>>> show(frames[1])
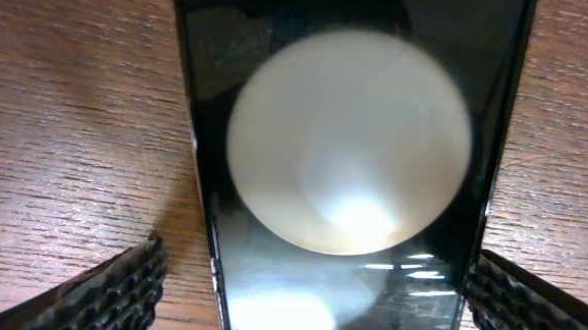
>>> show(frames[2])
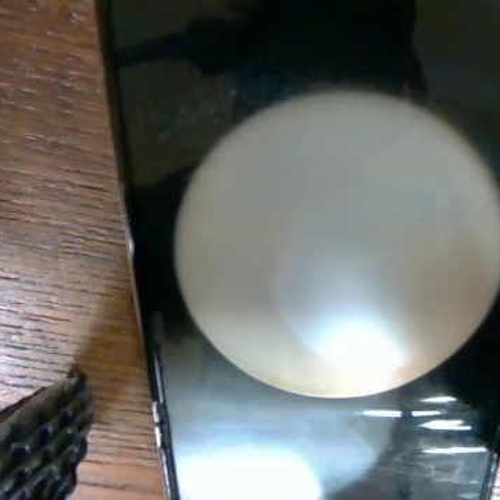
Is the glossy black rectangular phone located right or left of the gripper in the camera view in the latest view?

right

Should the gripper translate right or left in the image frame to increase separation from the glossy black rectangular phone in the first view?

left

